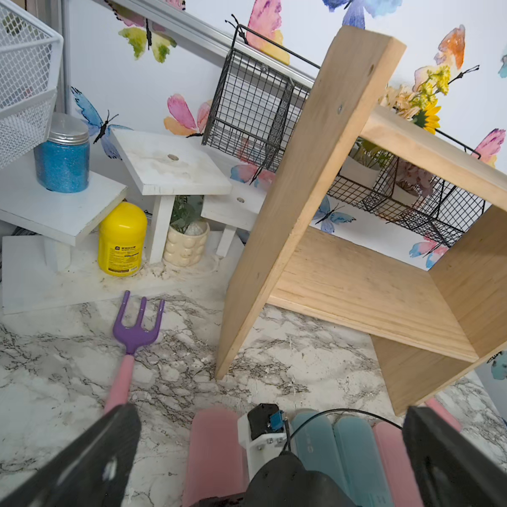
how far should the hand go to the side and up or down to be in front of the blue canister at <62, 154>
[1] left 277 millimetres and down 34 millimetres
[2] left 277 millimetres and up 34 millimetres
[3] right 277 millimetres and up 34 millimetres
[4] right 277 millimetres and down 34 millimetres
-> 2
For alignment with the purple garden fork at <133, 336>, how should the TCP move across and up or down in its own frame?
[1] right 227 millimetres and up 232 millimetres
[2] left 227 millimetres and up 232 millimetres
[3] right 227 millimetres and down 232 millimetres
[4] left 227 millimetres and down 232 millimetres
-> 4
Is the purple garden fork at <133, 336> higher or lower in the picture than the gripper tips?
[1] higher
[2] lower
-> 1
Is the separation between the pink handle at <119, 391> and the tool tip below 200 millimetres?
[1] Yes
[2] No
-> 2
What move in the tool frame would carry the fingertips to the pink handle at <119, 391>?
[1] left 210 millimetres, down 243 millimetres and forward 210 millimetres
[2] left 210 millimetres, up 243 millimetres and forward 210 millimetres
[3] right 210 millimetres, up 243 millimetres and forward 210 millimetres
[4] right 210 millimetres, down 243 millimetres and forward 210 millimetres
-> 1
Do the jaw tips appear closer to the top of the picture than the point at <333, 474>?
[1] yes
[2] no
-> 1
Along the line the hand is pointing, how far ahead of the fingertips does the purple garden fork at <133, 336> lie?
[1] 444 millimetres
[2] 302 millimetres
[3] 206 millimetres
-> 2
